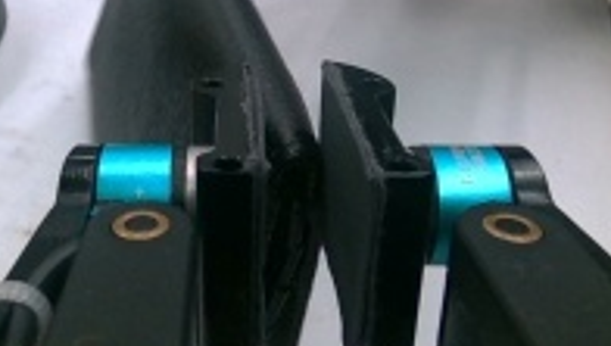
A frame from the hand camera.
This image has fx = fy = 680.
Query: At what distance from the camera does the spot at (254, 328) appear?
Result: about 89 mm
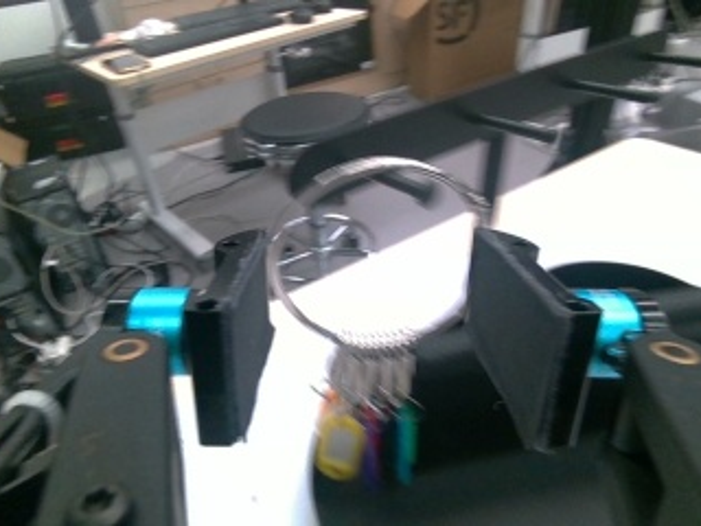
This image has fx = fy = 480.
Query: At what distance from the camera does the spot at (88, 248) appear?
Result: about 1421 mm
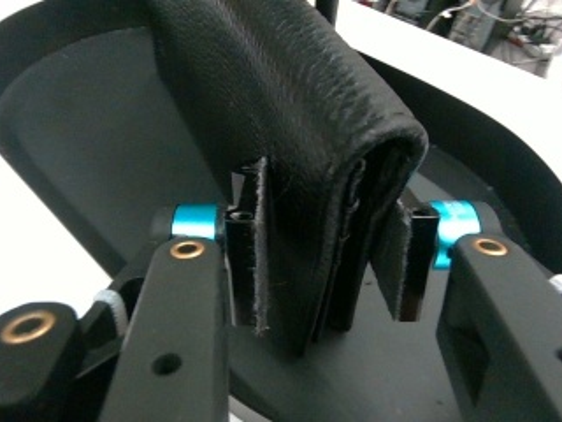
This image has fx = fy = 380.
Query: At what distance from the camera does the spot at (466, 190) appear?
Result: about 176 mm
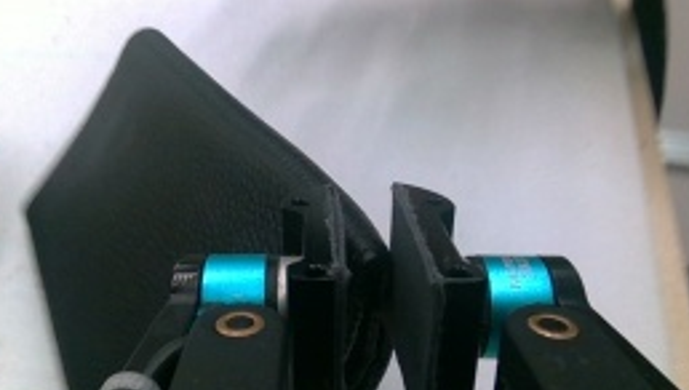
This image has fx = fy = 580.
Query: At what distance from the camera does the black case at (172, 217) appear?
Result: about 177 mm
